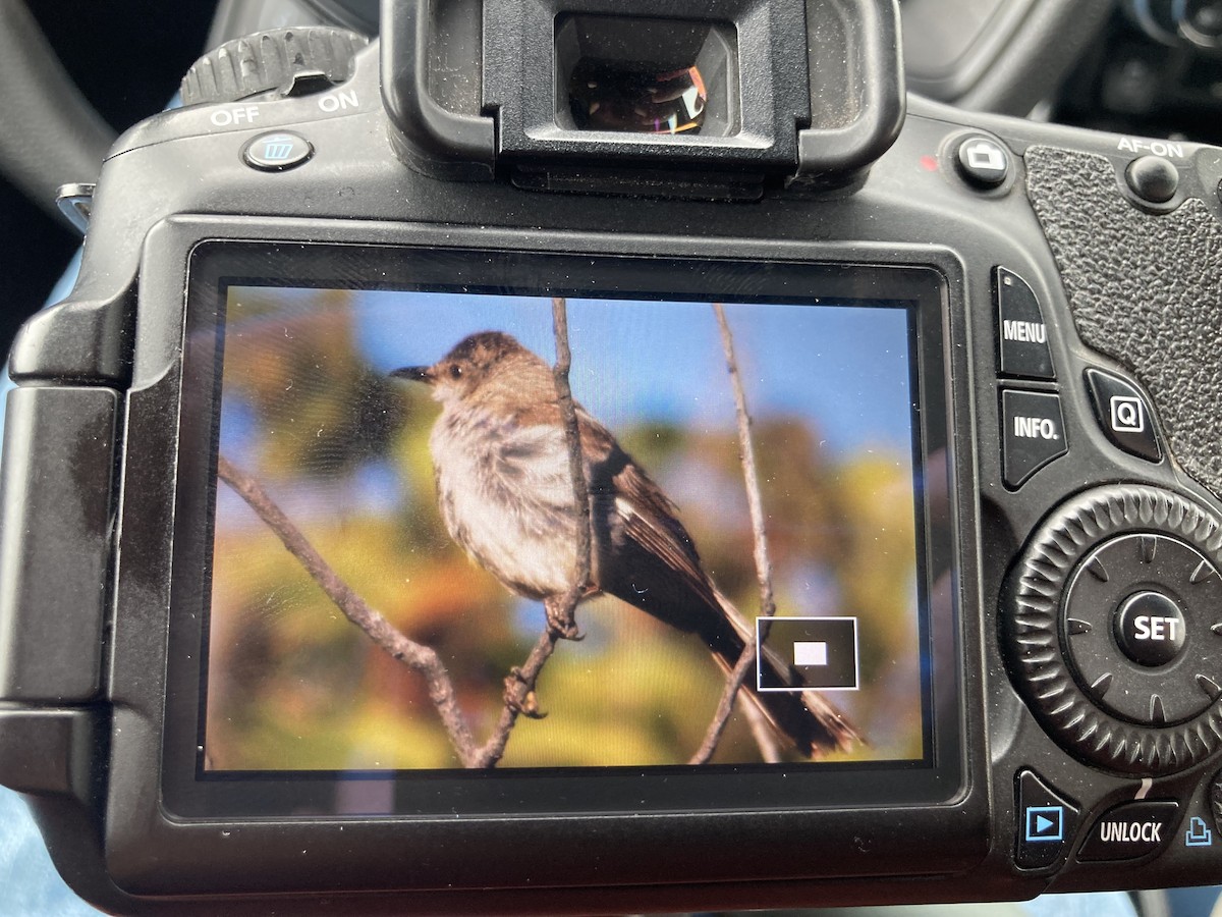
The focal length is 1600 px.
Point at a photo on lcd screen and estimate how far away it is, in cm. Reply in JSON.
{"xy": [495, 536], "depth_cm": 14.5}
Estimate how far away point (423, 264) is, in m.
0.147
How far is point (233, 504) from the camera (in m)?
0.142
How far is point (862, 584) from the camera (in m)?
0.149
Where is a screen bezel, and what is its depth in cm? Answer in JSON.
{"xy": [552, 780], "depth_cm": 14.5}
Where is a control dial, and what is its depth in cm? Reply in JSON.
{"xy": [271, 62], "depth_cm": 15.2}
